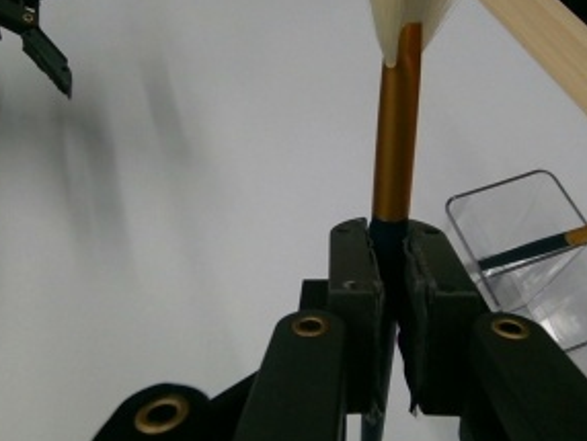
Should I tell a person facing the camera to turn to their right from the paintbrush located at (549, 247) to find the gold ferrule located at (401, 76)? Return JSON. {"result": "yes"}
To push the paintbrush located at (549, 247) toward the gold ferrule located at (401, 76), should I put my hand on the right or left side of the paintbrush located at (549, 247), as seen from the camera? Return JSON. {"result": "right"}
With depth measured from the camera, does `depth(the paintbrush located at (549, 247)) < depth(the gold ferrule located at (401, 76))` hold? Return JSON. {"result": "no"}
